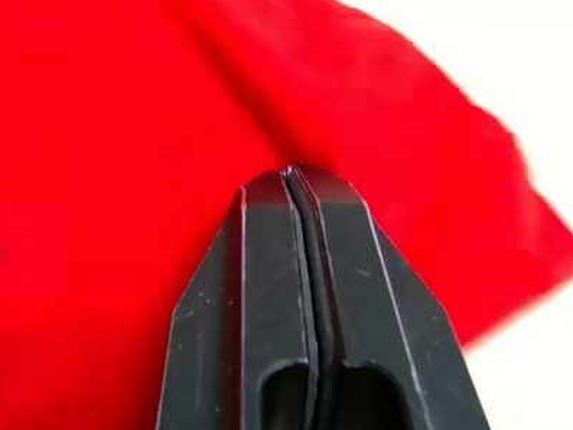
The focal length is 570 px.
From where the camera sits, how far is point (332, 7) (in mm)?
121

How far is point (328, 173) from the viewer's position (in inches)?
3.37

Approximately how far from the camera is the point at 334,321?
0.06 meters

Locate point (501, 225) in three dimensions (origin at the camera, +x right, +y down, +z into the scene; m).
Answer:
(0.038, 0.002, 0.104)

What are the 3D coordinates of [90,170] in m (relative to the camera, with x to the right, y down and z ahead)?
(-0.034, -0.008, 0.096)

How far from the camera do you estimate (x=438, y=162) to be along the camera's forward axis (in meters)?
0.11

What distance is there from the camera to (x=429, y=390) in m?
0.06

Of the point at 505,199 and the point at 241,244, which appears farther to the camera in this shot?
the point at 505,199

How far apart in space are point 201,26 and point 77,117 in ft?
0.10

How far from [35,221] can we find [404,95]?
7.1 centimetres

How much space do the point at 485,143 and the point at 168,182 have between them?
0.06 meters

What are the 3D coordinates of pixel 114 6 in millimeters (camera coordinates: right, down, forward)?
(-36, -43, 113)

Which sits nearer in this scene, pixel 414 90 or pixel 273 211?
pixel 273 211

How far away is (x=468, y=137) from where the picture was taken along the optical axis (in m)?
0.11

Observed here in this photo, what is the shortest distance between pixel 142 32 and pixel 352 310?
0.08 meters

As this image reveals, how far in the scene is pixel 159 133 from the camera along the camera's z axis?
0.334ft

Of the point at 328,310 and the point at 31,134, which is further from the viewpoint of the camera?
the point at 31,134

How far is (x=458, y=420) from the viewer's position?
56 mm

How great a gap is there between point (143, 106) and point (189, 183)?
0.02 meters

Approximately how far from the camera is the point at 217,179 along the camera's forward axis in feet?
0.32

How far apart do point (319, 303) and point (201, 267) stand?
0.01 metres
